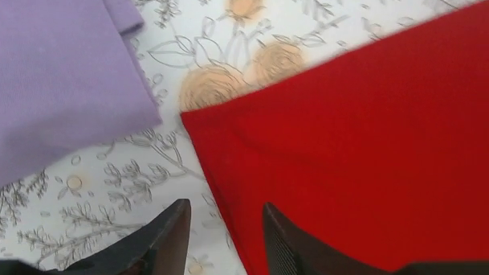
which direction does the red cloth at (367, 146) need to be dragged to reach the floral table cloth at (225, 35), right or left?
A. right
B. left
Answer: B.
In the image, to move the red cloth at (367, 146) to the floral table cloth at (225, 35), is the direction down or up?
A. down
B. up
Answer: B.
